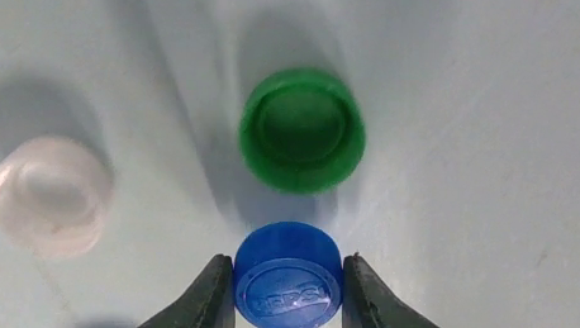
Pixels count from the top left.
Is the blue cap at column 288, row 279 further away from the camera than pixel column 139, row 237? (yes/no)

no

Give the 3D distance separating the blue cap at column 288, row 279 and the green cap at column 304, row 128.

roughly 3.8 cm

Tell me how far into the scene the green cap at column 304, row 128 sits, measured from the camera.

roughly 13.9 cm

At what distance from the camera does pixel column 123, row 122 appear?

roughly 14.3 cm

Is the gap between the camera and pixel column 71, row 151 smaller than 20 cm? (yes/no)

yes

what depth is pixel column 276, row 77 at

roughly 12.9 cm

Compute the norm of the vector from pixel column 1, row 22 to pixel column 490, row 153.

roughly 12.6 cm

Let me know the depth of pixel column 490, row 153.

roughly 14.5 cm

